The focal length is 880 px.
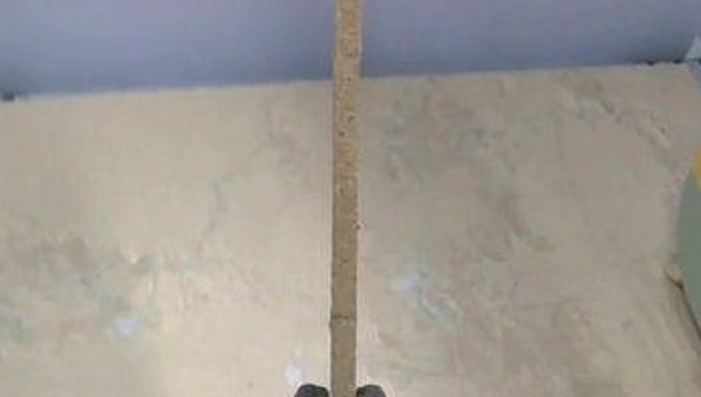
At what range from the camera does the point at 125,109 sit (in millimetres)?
731

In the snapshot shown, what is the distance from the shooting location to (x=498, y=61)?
0.863m

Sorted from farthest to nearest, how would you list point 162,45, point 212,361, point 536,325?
point 162,45 > point 536,325 > point 212,361

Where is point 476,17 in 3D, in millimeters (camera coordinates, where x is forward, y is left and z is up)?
(818, -114, 162)

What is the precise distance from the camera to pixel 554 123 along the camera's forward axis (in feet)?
2.587

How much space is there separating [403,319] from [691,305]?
21.1cm

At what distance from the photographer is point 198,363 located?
580 millimetres

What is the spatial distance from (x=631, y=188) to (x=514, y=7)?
7.89 inches

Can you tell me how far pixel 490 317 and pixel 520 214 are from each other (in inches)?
4.30

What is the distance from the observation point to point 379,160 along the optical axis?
73.0cm

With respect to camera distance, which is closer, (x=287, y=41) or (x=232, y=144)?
(x=232, y=144)

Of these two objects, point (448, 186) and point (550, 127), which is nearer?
point (448, 186)

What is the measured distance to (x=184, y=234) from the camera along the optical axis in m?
0.652

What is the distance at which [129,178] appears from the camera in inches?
26.85

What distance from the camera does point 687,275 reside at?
2.090 ft

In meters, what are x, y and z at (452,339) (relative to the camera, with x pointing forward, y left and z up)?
(0.619, -0.072, -0.101)

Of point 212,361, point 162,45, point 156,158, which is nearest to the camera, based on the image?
point 212,361

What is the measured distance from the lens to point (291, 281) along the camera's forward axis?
0.637m

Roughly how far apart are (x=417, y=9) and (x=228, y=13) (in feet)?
0.547

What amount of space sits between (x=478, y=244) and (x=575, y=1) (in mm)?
284

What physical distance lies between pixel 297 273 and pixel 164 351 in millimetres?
115

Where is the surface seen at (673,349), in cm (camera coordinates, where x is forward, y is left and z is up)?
(63.8, -23.9, -11.2)

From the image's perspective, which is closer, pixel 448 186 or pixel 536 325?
pixel 536 325
